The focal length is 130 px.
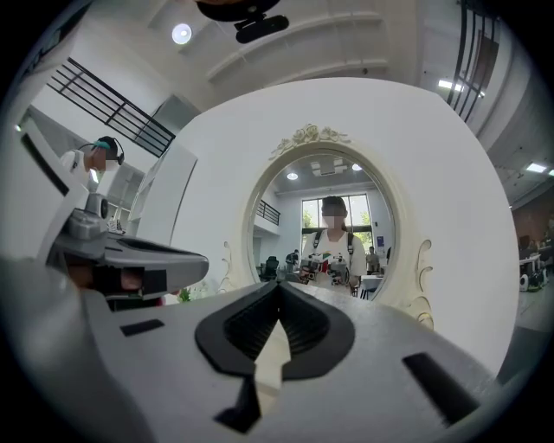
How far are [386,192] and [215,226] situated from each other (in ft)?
1.986

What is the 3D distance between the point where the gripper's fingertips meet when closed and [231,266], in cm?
36.2

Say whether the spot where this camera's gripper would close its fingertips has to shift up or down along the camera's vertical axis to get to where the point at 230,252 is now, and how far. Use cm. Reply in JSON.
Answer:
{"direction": "down", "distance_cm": 6.8}

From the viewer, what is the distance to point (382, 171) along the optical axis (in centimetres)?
28.7

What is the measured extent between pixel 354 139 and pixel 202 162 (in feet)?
3.051

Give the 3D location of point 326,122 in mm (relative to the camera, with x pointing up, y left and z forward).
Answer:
(374, -182, 426)

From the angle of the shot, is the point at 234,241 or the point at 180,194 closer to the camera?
the point at 234,241

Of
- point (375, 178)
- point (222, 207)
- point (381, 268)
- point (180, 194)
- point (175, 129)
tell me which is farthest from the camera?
point (175, 129)

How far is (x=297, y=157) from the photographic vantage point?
0.469m

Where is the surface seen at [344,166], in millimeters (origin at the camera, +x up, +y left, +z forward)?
(170, -212, 390)

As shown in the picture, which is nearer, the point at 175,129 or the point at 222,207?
the point at 222,207

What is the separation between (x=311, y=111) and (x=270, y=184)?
407mm

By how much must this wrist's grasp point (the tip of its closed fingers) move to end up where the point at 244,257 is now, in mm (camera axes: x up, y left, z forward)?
(-78, 111, 303)

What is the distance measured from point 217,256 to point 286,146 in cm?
49.2

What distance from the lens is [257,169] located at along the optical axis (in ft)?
1.645

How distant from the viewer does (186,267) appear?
0.316 feet

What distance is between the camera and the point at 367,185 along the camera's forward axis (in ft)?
1.109

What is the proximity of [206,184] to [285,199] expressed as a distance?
19.98 inches

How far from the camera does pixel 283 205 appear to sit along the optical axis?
0.446 m

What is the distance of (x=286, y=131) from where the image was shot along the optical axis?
0.503 m

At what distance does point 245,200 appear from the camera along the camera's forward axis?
0.468m

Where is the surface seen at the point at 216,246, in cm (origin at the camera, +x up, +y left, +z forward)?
(-11.2, 24.9, 47.2)

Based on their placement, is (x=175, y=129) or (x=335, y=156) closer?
(x=335, y=156)

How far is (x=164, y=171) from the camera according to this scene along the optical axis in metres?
0.741

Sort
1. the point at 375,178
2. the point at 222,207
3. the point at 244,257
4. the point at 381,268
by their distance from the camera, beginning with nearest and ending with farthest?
1. the point at 381,268
2. the point at 375,178
3. the point at 244,257
4. the point at 222,207

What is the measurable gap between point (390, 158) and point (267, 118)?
0.635 m

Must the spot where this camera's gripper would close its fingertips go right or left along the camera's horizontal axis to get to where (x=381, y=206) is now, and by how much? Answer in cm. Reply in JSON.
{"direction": "right", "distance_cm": 28.4}
